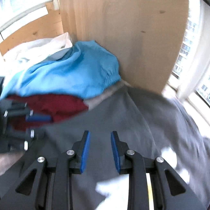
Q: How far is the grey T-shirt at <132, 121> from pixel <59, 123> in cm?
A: Approx. 14.4 centimeters.
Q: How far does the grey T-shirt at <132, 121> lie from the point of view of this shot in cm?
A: Approx. 18.4 centimeters.
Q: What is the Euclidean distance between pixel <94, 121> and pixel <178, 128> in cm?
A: Approx. 17.5 centimeters.
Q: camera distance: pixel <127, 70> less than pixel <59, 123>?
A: Nope.
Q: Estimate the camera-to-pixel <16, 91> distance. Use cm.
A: Approx. 16.4 centimeters.
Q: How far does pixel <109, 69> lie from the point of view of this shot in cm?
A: Approx. 23.9 centimeters.
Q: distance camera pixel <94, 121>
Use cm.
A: Approx. 19.4 centimeters.
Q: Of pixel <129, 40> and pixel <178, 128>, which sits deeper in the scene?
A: Pixel <129, 40>.
